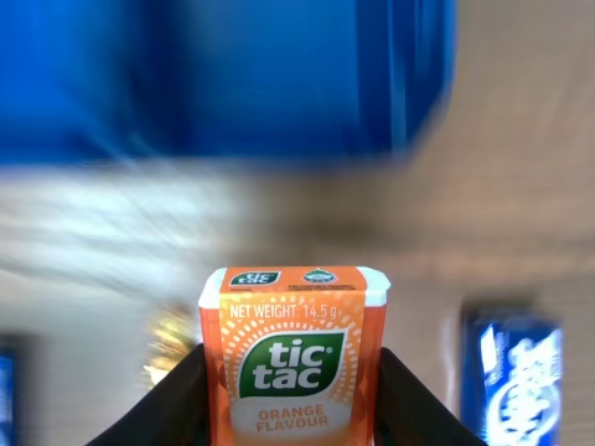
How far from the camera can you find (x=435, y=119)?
207 mm

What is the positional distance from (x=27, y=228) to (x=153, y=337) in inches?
3.07

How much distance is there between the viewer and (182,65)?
0.616 feet

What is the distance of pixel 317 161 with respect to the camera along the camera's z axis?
20.0cm

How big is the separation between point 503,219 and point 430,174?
0.05 meters

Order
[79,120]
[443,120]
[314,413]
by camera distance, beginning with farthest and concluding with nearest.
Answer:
[443,120], [79,120], [314,413]

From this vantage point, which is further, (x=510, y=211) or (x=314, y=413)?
(x=510, y=211)

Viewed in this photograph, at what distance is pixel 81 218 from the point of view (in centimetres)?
18.6

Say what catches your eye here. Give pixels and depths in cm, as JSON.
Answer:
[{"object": "orange candy box", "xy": [294, 327], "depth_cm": 7.6}, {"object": "blue tray", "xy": [146, 74], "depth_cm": 18.6}]

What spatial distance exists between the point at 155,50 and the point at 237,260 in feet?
0.35

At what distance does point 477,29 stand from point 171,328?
0.709 feet

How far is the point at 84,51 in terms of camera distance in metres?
0.18

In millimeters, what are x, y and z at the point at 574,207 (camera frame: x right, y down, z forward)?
(150, -8, 220)

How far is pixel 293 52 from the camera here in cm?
19.4

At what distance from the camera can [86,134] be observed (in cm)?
18.3

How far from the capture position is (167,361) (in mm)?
194

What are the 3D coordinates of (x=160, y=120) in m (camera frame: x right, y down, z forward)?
(-0.065, -0.048, 0.188)
